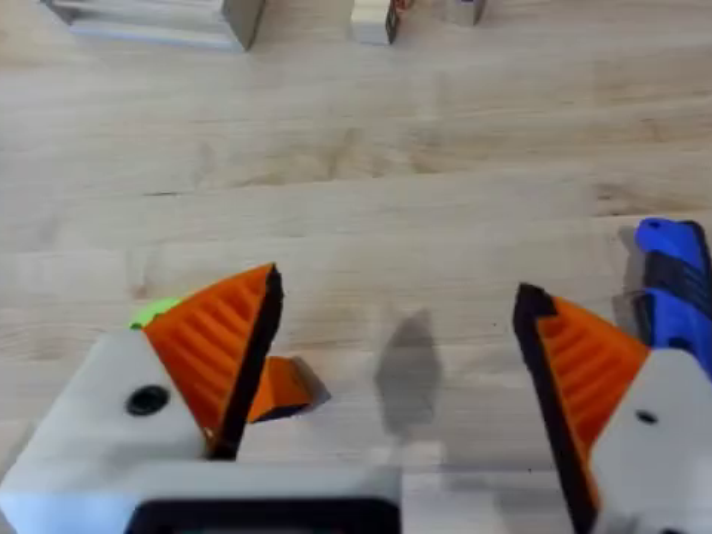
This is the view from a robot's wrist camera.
Prompt: Let me check the distance from the screwdriver at (678, 297) to the surface at (6, 450). [centimeters] Digits only.
Response: 51.2

Prompt: distance from camera to the screwdriver at (678, 297)? [centimeters] Digits only.
Response: 34.2

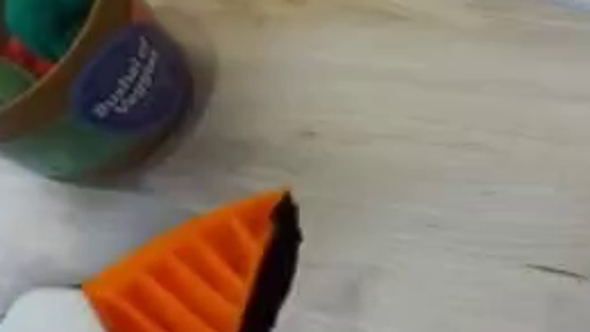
Prompt: Let me check the distance from the surface at (502, 64) to the surface at (545, 328). [centimeters] Digits only.
Response: 15.3

Prompt: distance from camera to the surface at (507, 162)? [centimeters] Digits only.
Response: 41.7

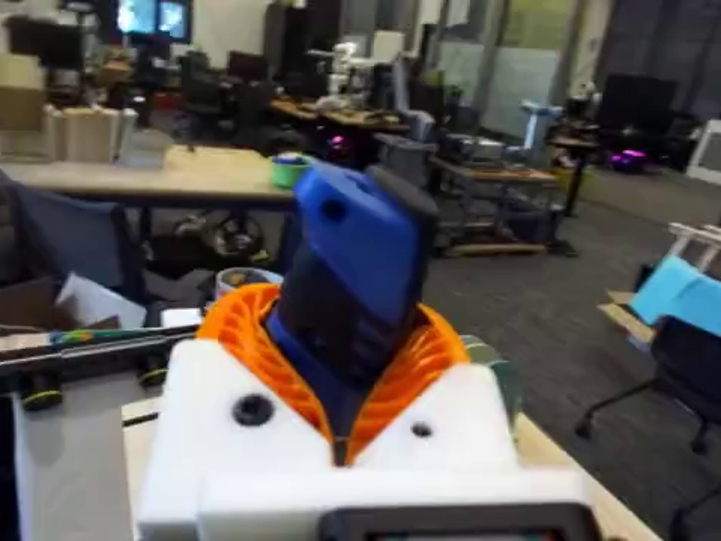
Prompt: Let me check the distance from the surface at (56, 218) to the surface at (96, 190). [centimeters] Digits only.
Response: 67.4

Prompt: distance from camera to the surface at (523, 274)? [centimeters] Digits only.
Response: 444.3

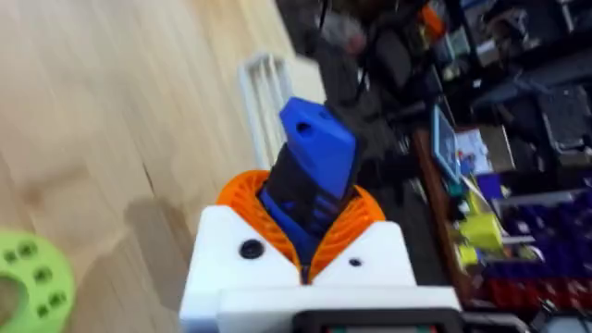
Prompt: Let me check the distance from the rigid blue screwdriver at (310, 180) to the surface at (532, 222). [centimeters] Digits only.
Response: 384.6

Prompt: distance from camera to the rigid blue screwdriver at (310, 180)? [centimeters] Digits only.
Response: 16.2

